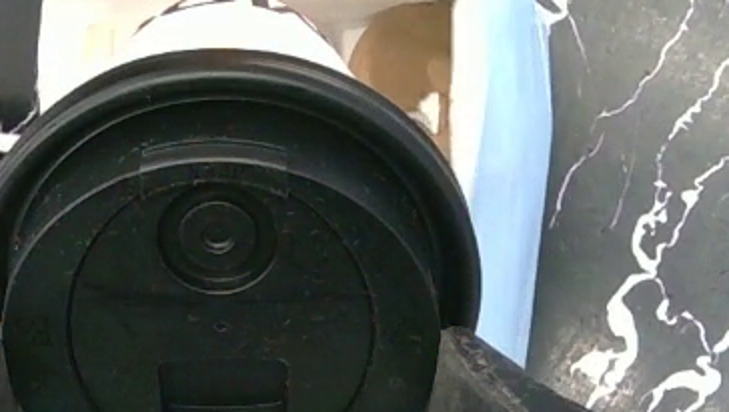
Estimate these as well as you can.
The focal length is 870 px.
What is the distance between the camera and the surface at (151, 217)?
Around 126 mm.
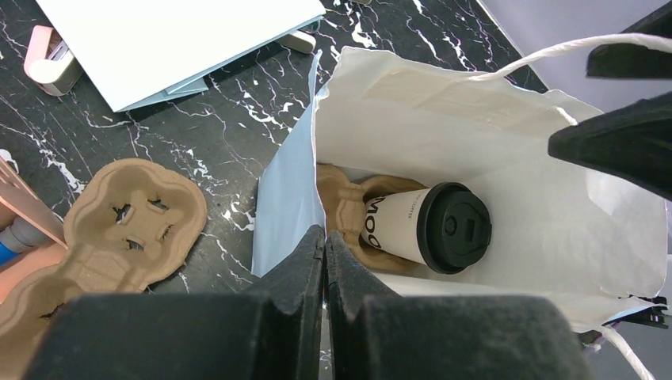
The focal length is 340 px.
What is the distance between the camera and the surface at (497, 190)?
Around 314 mm.
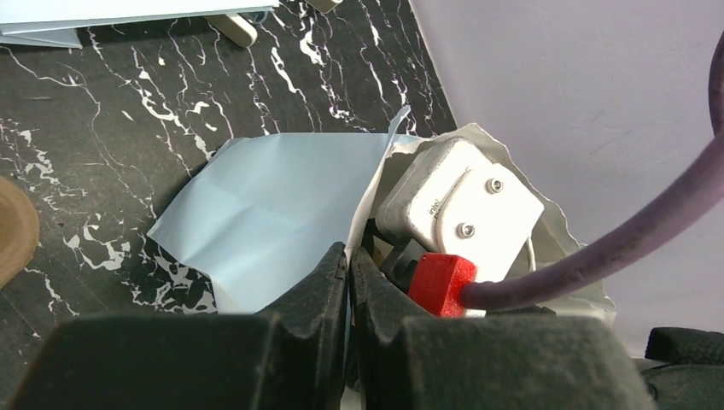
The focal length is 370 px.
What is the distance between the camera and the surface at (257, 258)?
Around 186 mm.
